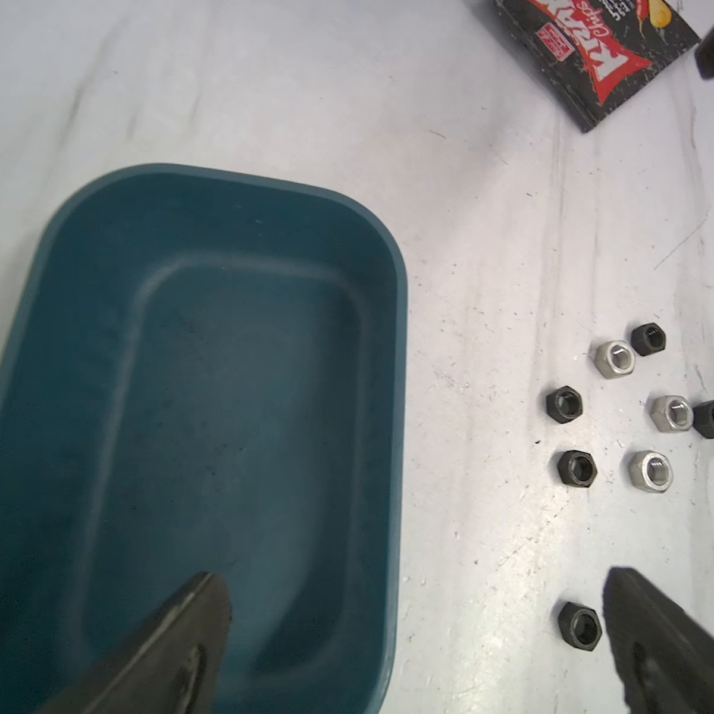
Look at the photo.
Would you need to subtract from the black nut at pixel column 711, row 412's x-coordinate to reach the centre's x?
Yes.
If only the black nut at pixel column 711, row 412 can be moved, which way, right or left, should it go in the camera image to line up with the gripper?
Left.
